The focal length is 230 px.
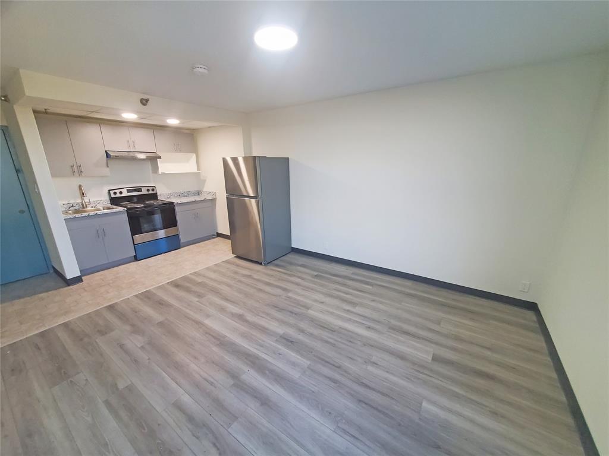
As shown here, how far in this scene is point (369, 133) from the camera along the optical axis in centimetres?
310

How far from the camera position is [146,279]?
3.34 metres

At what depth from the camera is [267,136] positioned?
4.13 m

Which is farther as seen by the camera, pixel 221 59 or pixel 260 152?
pixel 260 152

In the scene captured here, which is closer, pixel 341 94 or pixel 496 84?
pixel 496 84

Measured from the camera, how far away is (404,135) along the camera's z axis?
112 inches

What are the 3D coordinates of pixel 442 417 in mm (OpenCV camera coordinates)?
(892, 1232, 1502)

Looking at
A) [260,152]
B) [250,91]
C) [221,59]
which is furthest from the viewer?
[260,152]

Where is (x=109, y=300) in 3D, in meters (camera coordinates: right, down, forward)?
(-2.39, 0.89, 2.83)

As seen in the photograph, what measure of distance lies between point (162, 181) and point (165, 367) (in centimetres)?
395

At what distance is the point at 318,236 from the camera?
3.98 meters

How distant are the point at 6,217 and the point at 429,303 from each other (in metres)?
5.70

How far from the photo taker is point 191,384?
5.74ft

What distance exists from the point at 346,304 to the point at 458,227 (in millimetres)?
1600

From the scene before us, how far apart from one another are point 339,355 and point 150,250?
3.77 meters

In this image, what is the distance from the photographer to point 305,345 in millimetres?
2111

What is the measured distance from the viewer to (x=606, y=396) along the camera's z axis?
4.09ft

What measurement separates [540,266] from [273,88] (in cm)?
352

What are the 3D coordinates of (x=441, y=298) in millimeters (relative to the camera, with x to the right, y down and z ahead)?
(1641, 843, 2773)

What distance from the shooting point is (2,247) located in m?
3.23

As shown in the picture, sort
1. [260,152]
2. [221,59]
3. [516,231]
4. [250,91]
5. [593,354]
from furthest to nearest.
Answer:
[260,152]
[250,91]
[516,231]
[221,59]
[593,354]

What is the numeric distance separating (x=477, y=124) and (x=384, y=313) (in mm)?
2235
